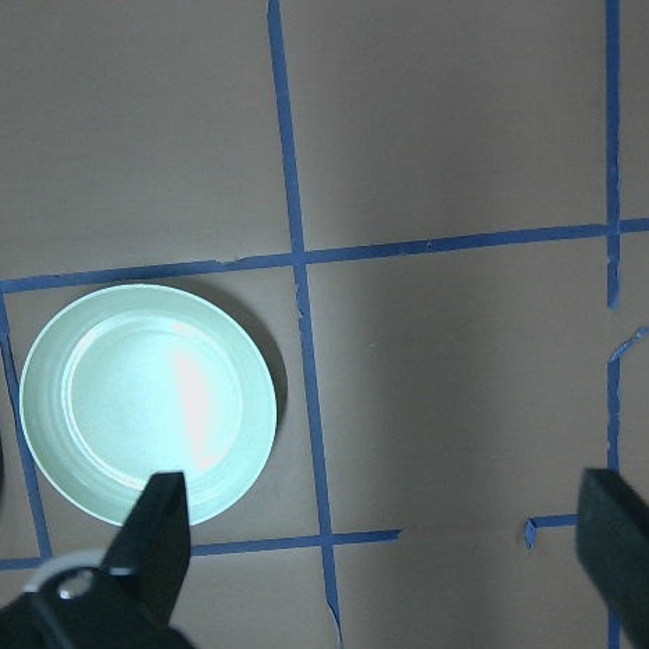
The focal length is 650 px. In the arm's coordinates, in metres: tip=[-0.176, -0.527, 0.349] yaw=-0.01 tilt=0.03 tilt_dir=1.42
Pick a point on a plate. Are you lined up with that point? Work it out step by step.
Plate: pixel (146, 382)
Spot straight below the gripper: (358, 300)
Gap right in the image ≈ -0.167 m
Gap up in the image ≈ -0.063 m
Image right, in the arm's axes = (cos(yaw), sin(yaw)) = (cos(-0.01), sin(-0.01)) = (1.000, -0.010)
Image up, in the arm's axes = (-sin(yaw), cos(yaw)) = (0.010, 1.000)
Move = gap right · image right + gap up · image up = -0.167 · (1.000, -0.010) + (-0.063) · (0.010, 1.000) = (-0.168, -0.061) m
Goal = tip + move = (-0.176, -0.527) + (-0.168, -0.061) = (-0.344, -0.588) m
Length of the move = √((-0.168)² + (-0.061)²) = 0.179 m
Lined up (within 0.02 m)? 0.179 ≥ 0.02, so no
